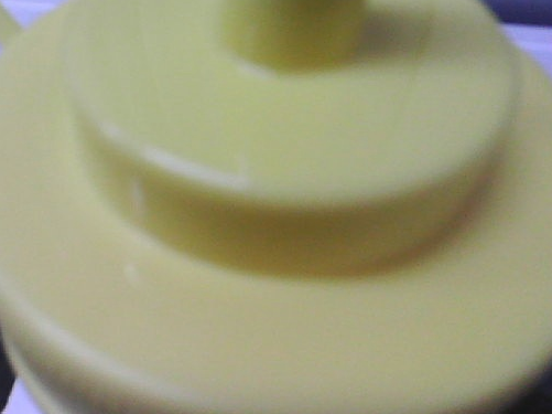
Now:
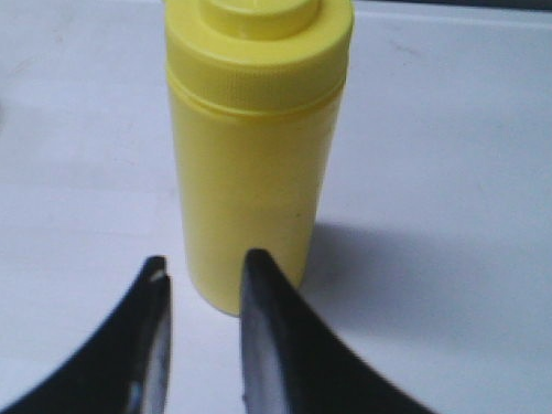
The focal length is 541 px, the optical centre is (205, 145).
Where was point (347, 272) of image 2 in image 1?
out of view
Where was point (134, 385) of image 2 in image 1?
on the gripper
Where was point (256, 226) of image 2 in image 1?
out of view
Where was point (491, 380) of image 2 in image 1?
out of view
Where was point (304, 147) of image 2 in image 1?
out of view
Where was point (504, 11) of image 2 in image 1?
[546, 31]
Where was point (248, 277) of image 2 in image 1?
on the gripper
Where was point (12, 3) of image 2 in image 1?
out of view
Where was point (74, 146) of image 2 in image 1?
out of view
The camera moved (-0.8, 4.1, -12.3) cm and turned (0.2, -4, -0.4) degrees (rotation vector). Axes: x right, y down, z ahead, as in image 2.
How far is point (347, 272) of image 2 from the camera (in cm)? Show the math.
In image 1: out of view, so can't triangulate
Estimated depth ≈ 29.3 cm
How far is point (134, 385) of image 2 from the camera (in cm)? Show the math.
In image 1: it moves with the camera, so can't triangulate
Estimated depth ≈ 6.8 cm
